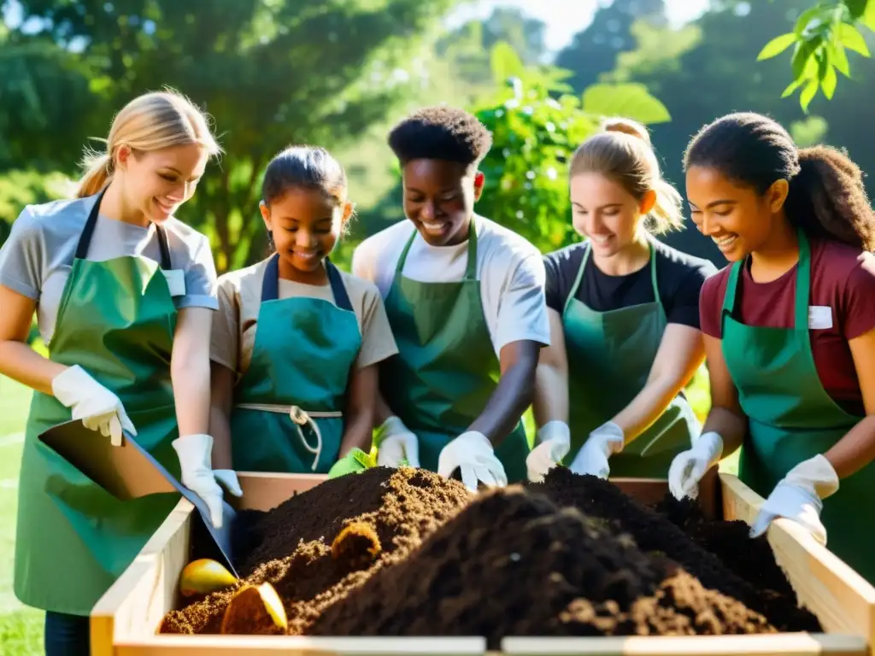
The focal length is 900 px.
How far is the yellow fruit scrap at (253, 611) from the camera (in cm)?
127.9
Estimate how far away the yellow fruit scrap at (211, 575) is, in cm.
148.5
